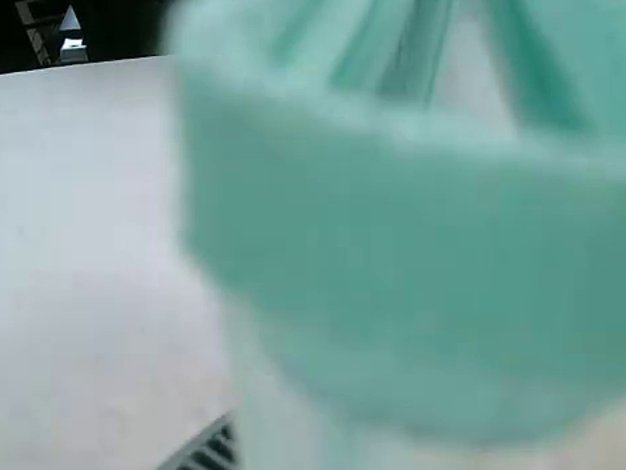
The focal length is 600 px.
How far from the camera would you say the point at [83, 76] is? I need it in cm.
roughly 43.2 centimetres
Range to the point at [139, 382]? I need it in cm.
roughly 26.3 centimetres
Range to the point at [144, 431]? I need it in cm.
roughly 24.6 centimetres
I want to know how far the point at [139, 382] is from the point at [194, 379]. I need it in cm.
roughly 2.3 centimetres
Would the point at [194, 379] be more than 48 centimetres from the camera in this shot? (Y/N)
N
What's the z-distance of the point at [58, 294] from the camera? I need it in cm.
roughly 29.9 centimetres
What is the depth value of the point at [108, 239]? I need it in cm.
roughly 32.3 centimetres
